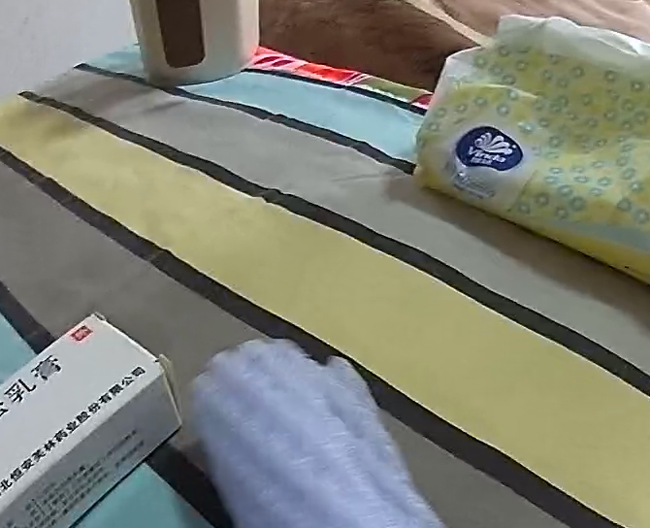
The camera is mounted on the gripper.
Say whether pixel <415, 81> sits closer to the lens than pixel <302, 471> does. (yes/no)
no

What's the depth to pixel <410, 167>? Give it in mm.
259 mm

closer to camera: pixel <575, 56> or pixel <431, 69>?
pixel <575, 56>

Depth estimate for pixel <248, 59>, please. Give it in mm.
347 mm

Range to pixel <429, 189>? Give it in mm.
244 mm

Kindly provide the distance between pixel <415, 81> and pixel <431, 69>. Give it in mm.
19 mm

